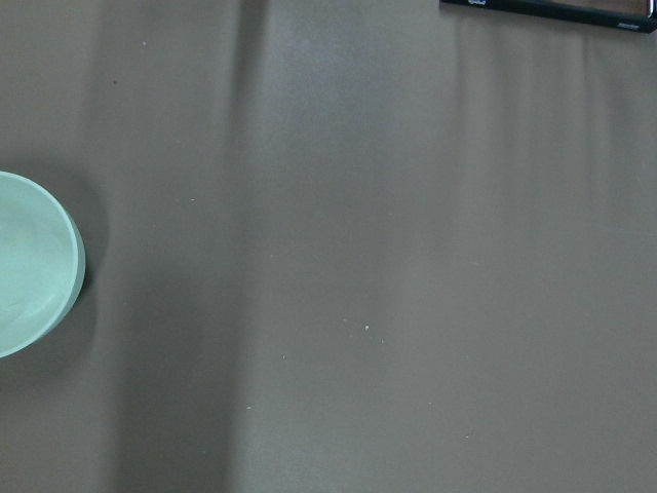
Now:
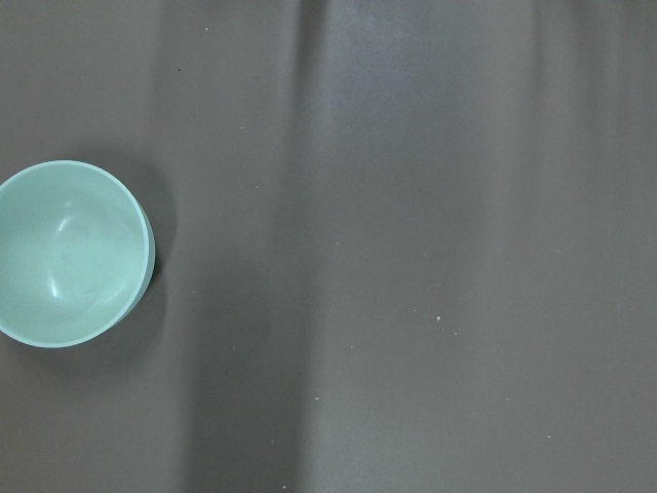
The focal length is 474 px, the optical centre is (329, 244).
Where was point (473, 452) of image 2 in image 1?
[398, 455]
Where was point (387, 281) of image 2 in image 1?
[319, 293]
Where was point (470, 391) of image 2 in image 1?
[396, 397]
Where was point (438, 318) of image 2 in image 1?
[367, 327]
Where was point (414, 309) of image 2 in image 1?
[344, 319]
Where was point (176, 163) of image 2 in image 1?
[109, 175]
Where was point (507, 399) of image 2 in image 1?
[430, 403]
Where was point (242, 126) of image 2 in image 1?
[178, 140]
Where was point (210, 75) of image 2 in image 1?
[147, 88]
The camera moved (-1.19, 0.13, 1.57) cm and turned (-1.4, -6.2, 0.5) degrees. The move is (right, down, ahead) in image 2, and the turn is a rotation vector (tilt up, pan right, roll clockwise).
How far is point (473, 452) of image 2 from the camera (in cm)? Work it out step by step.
In image 1: (398, 455)
Lens distortion: small
Without the rotation = (398, 455) rotated by (1.4, 6.2, -0.5) degrees = (452, 445)
Shift in x = 452 − 473 = -21 px
Pixels from centre = 452 − 329 = 123 px
Depth = (focal length × move right − pixels from centre × move ahead) ÷ shift = (474 × (-1.19) − 123 × 1.57) ÷ (-21) = (-564.06 − 193.11) ÷ (-21) = -757.17 ÷ (-21) = 36.1 cm
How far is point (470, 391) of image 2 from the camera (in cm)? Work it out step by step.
In image 1: (396, 397)
Lens distortion: small
Without the rotation = (396, 397) rotated by (1.4, 6.2, -0.5) degrees = (450, 387)
Shift in x = 450 − 470 = -20 px
Pixels from centre = 450 − 329 = 121 px
Depth = (focal length × move right − pixels from centre × move ahead) ÷ shift = (474 × (-1.19) − 121 × 1.57) ÷ (-20) = (-564.06 − 189.97) ÷ (-20) = -754.03 ÷ (-20) = 37.7 cm
